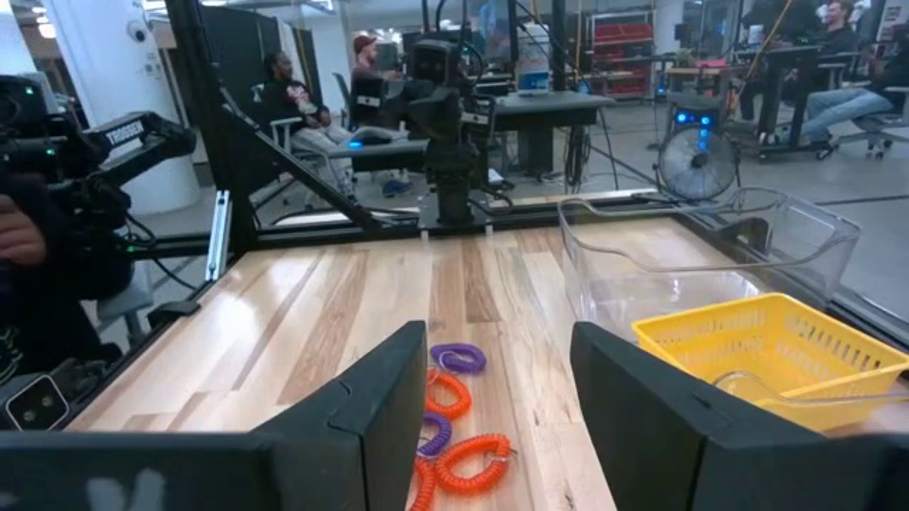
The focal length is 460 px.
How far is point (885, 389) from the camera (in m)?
0.32
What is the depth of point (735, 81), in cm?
379.8
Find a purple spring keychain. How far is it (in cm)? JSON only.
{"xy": [431, 447], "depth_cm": 34.5}
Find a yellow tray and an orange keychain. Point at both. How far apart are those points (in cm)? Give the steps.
Yellow tray: pixel (818, 366), depth: about 37.5 cm
Orange keychain: pixel (493, 444), depth: about 34.7 cm
Offset across the image: about 27.4 cm
Depth offset = 37.5 - 34.7 = 2.8 cm
Distance = sqrt(offset across the image^2 + depth offset^2) = sqrt(27.4^2 + 2.8^2) = 27.5 cm
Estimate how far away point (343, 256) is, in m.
0.73
